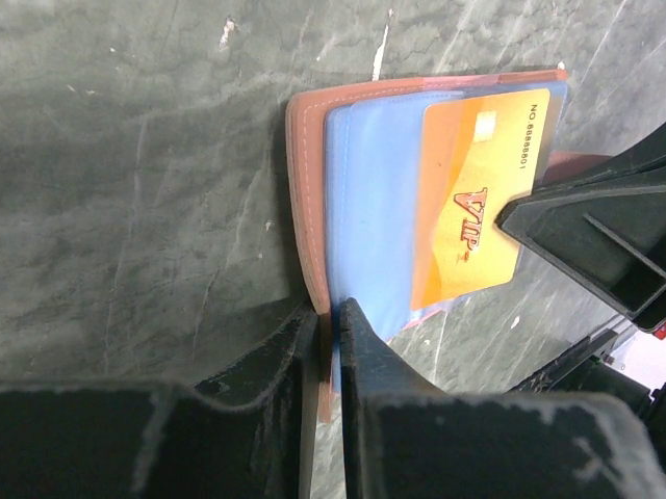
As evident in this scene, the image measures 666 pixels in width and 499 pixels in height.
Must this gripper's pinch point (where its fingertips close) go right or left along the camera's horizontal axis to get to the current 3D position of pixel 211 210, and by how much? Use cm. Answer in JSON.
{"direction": "left", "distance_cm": 3.0}

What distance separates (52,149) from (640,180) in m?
0.199

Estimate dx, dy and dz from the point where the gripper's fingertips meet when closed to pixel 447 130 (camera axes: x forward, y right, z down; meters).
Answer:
(0.001, 0.039, -0.058)

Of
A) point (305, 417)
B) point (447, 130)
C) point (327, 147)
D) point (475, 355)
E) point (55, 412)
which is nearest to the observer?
point (55, 412)

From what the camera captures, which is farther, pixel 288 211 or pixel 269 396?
pixel 288 211

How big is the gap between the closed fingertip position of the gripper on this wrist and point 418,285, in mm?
44

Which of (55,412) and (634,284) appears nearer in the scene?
(55,412)

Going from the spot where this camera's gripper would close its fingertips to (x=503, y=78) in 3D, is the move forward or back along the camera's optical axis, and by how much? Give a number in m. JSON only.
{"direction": "forward", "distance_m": 0.021}

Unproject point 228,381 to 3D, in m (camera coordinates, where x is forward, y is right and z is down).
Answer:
(0.082, -0.019, 0.024)

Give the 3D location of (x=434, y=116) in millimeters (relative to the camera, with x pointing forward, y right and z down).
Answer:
(144, 33, -43)

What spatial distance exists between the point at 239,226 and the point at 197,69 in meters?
0.041

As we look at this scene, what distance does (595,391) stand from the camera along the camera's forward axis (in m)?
0.425

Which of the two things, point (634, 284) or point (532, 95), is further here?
point (634, 284)

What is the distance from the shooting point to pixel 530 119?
6.70 inches

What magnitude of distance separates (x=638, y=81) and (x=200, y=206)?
0.951ft

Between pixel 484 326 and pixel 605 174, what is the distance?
11.1 centimetres

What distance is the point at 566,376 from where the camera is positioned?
424mm

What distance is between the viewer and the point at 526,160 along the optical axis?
178mm

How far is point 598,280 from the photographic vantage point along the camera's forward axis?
0.197 metres

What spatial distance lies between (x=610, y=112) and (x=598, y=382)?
287 mm

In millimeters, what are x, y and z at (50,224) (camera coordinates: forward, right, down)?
(92, -57, -5)

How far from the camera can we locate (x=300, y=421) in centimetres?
9.2

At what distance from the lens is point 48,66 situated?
0.268 feet

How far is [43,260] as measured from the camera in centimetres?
9.4

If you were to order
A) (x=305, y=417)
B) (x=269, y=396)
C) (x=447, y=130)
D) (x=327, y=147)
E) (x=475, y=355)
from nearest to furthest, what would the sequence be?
(x=269, y=396) < (x=305, y=417) < (x=327, y=147) < (x=447, y=130) < (x=475, y=355)

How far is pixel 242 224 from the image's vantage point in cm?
12.2

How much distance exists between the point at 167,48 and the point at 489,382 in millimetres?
290
